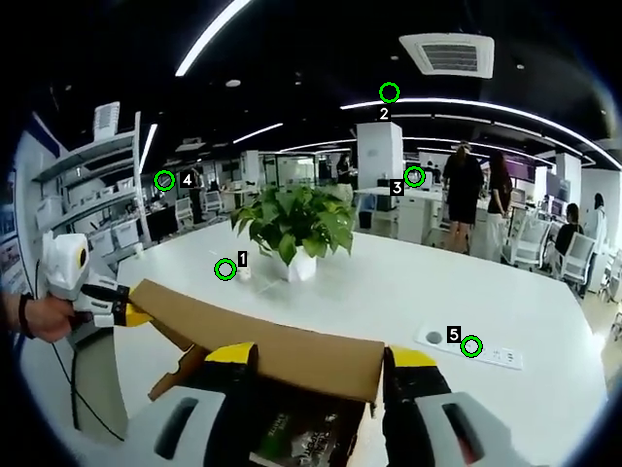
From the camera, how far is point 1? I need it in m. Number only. 0.76
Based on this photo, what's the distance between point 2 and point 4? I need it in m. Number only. 6.04
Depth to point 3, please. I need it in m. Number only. 4.74
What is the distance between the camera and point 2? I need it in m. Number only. 2.81
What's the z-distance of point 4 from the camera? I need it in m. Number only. 4.45
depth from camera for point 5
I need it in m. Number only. 0.33
